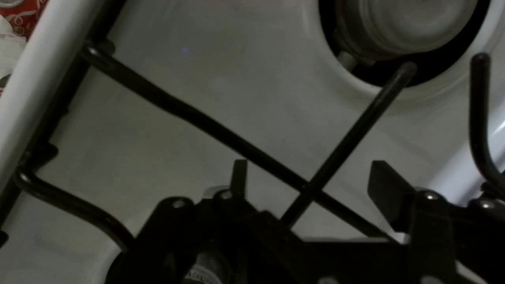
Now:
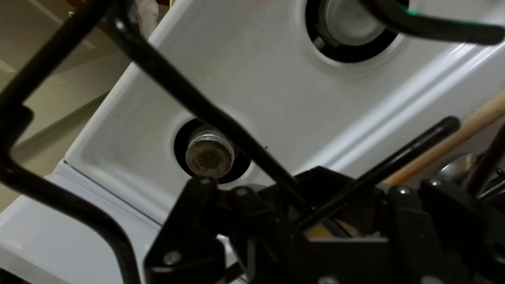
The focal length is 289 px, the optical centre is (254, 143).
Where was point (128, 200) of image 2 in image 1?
out of view
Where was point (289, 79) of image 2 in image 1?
[306, 134]
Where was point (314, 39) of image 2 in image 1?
[338, 56]
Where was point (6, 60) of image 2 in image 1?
out of view
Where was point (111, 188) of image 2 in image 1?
out of view
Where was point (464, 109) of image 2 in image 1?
out of view
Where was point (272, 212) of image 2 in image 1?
on the gripper
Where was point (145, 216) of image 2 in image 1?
out of view
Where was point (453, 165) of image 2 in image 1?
out of view
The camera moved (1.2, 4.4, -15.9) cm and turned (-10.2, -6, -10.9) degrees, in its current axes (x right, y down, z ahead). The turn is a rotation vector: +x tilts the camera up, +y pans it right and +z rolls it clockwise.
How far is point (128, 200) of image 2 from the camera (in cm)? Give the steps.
Same point in image 1: out of view, so can't triangulate
Depth ≈ 40.6 cm
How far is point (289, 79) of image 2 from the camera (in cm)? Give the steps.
Same point in image 1: (306, 134)
Lens distortion: small
With the camera's turn undone = (306, 134) rotated by (10.2, 6, 10.9) degrees = (345, 95)
Shift in x = 345 - 289 = 56 px
Pixels from centre = 345 - 254 = 91 px
Depth = (focal length × move right - pixels from centre × move ahead) / shift = (289 × 1.2 - 91 × (-15.9)) / 56 = (346.8 - (-1446.9)) / 56 = 1793.7 / 56 = 32.0 cm
